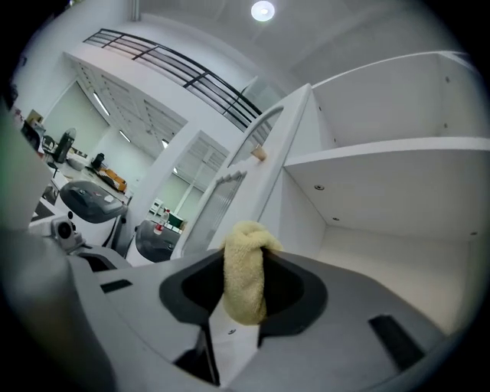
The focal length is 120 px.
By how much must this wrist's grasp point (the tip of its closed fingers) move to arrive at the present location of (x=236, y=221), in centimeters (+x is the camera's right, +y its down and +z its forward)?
(-0.5, -1.7, 3.9)

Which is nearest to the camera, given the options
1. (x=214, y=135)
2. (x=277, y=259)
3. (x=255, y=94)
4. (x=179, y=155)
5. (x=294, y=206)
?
(x=277, y=259)

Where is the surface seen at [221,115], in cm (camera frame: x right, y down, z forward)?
(-36.6, -122.5, 157.9)

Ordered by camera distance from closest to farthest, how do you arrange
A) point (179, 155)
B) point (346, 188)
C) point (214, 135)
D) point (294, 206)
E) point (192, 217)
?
point (346, 188)
point (294, 206)
point (192, 217)
point (179, 155)
point (214, 135)

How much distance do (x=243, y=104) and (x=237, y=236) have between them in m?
2.620

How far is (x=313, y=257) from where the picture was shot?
0.753 feet

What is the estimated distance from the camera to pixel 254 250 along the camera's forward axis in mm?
86

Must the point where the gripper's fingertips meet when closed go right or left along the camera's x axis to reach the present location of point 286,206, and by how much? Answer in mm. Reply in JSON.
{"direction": "right", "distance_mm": 68}

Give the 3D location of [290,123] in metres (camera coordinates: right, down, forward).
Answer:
(0.081, -0.128, 0.182)

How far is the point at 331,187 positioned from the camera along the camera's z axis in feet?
0.449

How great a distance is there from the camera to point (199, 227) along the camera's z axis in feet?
0.880

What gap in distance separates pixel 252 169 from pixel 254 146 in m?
0.116

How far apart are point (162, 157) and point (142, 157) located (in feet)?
16.029

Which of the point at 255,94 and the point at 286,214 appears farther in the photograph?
the point at 255,94

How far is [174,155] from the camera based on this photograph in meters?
1.286

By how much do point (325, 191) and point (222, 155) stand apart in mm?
2024

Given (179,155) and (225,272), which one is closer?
(225,272)

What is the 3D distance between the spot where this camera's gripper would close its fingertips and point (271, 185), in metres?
0.086

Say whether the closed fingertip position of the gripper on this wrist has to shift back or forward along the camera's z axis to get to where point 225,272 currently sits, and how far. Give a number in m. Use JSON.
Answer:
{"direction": "back", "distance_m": 0.021}

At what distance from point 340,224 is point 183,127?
5.914 ft

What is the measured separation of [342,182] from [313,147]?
0.116 metres

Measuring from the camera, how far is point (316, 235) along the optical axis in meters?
0.231

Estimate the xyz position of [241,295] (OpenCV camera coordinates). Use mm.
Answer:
(-3, 85, 78)

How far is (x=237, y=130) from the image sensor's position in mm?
1718

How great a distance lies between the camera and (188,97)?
131.0 cm

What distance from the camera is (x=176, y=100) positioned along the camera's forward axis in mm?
1237

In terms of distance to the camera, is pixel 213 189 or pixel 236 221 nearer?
pixel 236 221
